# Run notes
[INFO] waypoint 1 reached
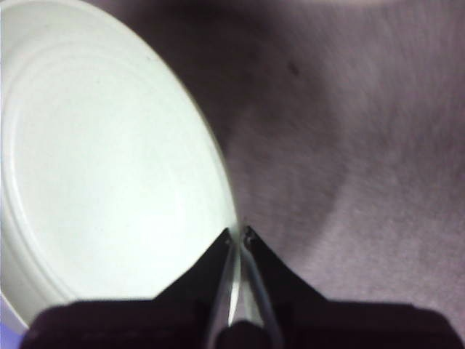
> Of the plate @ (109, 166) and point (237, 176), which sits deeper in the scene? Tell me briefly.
Point (237, 176) is deeper.
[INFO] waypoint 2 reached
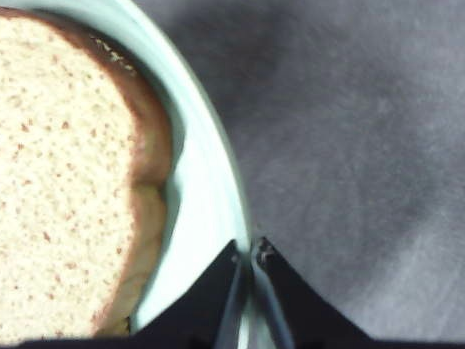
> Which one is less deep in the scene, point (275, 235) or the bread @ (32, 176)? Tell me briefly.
The bread @ (32, 176) is closer.
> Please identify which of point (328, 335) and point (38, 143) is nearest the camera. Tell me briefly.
Going with point (328, 335).
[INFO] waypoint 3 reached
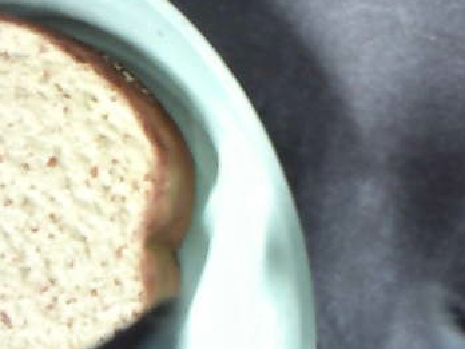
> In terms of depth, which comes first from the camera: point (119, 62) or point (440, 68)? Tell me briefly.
Point (440, 68).
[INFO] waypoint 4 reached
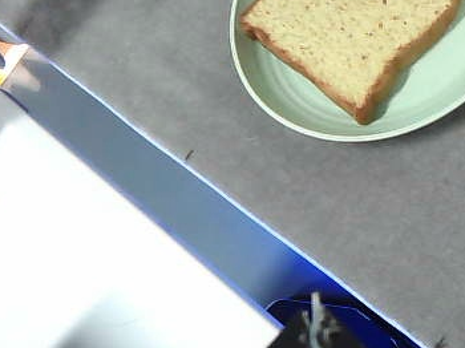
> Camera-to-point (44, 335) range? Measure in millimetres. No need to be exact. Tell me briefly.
Its depth is about 451 mm.
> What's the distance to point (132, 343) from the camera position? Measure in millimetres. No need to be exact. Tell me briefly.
Somewhere near 415 mm.
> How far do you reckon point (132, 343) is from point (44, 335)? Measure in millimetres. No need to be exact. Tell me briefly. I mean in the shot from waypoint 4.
About 76 mm.
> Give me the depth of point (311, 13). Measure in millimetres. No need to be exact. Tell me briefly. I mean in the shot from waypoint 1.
Around 183 mm.
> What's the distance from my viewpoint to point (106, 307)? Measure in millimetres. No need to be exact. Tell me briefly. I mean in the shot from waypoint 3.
157 mm.
